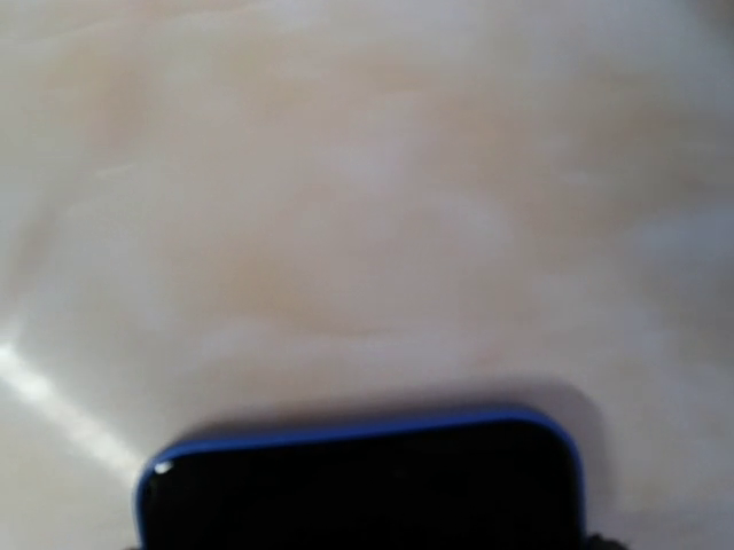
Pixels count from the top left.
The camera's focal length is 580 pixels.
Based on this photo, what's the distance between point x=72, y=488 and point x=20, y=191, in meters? That's roughly 0.053 metres.
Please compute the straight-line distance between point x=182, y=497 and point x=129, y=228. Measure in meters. Close to 0.045 metres.
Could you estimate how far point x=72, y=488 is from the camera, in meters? 0.094 metres.
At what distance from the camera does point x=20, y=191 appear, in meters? I'd estimate 0.093 metres.
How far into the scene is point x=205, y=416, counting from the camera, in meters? About 0.094 metres.
